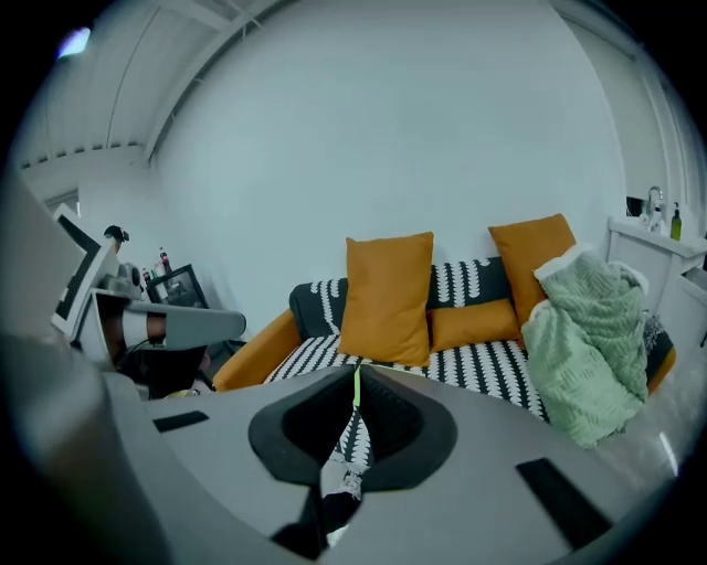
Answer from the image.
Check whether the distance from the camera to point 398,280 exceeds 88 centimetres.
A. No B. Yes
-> A
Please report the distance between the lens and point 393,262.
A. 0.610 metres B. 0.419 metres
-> A
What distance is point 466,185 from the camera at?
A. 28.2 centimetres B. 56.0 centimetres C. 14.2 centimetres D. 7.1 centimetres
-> B
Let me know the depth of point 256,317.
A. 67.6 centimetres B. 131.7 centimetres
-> B
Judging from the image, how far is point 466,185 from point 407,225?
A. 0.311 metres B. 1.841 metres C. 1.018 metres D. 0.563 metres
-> A
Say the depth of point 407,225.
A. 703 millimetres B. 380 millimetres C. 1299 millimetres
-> A
